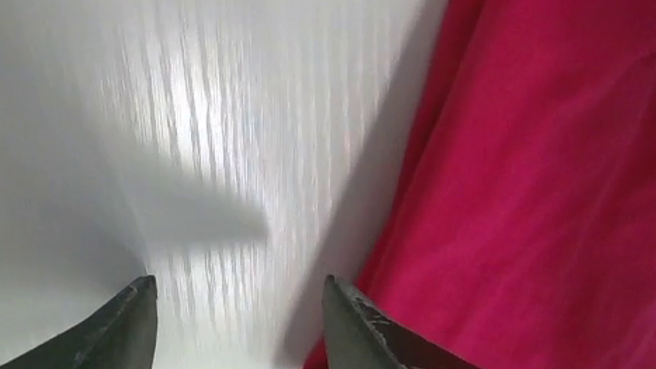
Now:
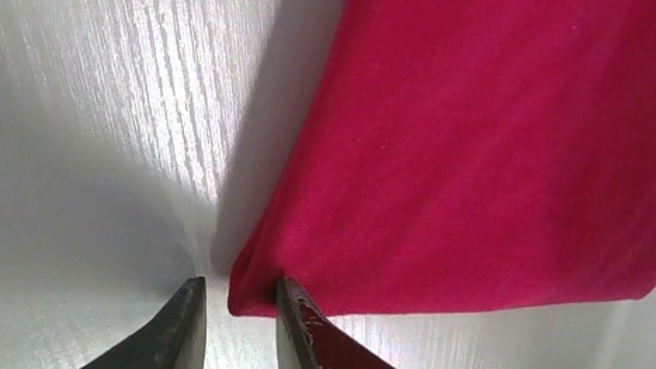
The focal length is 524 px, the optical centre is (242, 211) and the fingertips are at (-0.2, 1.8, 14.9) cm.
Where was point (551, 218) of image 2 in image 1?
[557, 333]
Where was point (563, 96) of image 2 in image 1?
[562, 238]
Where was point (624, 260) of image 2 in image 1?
out of view
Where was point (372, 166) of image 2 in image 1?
[425, 298]
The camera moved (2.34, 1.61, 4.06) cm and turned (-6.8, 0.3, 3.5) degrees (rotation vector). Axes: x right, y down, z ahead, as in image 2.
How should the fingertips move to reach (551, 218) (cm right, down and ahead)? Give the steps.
Match in image 1: (557, 333)
Lens distortion: small, but the parallax is too slight for a reliable depth
Depth by eye ≈ 18.8 cm
Right of the camera ≈ 11.3 cm
Down from the camera ≈ 0.3 cm
Offset = (right, down, depth) − fingertips = (11.3, 0.3, 18.8) − (-0.2, 1.8, 14.9) = (11.5, -1.5, 3.9) cm
Would the fingertips close on that exact spot? no
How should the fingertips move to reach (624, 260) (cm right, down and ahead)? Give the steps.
Match in image 1: out of view, so can't triangulate
Depth by eye ≈ 22.4 cm
Right of the camera ≈ 16.8 cm
Down from the camera ≈ 2.2 cm
Offset = (right, down, depth) − fingertips = (16.8, 2.2, 22.4) − (-0.2, 1.8, 14.9) = (17.0, 0.4, 7.5) cm
Would the fingertips close on that exact spot? no
